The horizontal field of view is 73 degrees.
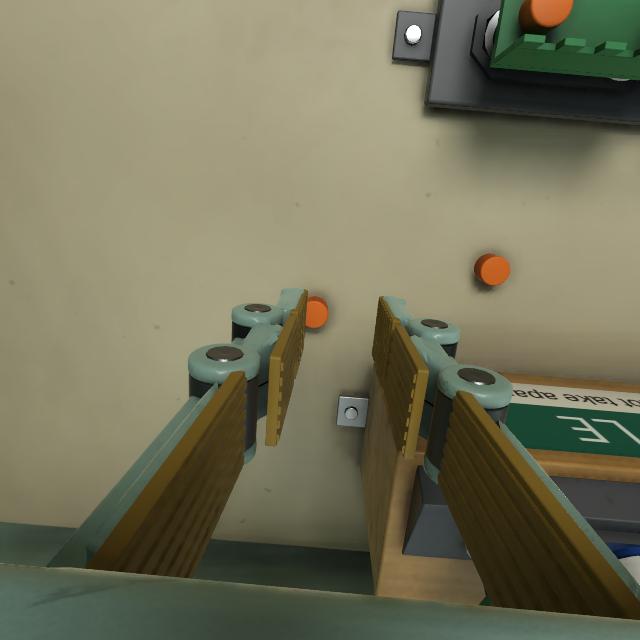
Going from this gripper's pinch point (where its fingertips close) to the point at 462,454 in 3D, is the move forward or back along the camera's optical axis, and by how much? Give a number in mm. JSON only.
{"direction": "back", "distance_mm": 89}

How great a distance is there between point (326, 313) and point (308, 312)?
12 millimetres

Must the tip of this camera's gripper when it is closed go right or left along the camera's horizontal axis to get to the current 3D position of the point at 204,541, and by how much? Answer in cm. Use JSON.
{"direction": "left", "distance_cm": 3.6}

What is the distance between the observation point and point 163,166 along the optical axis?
0.27 meters

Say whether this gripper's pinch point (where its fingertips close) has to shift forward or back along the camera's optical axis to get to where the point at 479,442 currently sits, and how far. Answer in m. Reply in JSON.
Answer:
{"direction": "back", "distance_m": 0.098}

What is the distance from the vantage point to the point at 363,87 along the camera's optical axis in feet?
0.83

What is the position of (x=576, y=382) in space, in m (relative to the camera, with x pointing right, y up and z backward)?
(0.177, -0.043, -0.297)

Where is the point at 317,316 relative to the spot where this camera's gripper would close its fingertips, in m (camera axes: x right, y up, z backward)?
(-0.011, 0.011, -0.082)

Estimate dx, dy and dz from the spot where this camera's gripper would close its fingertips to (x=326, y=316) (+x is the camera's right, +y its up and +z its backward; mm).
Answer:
(-6, 11, -82)

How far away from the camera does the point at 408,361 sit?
0.463 ft

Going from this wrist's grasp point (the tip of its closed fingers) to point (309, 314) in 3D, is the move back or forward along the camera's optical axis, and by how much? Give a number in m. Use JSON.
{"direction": "forward", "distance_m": 0.082}

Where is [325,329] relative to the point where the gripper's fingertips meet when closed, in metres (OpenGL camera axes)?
(-0.006, 0.002, -0.099)

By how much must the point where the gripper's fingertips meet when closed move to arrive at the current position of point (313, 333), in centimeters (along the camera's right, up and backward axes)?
(-1.4, -0.1, -10.0)

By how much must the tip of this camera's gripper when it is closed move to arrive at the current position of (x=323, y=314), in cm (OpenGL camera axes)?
(-0.8, 1.2, -8.2)

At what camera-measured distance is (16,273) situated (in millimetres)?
291

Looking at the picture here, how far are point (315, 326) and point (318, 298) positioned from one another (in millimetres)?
19

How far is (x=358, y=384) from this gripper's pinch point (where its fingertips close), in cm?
11.8

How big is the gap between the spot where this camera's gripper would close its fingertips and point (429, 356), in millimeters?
61

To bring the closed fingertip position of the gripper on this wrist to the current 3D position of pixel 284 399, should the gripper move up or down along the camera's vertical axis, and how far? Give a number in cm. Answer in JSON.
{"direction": "down", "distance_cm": 1.9}
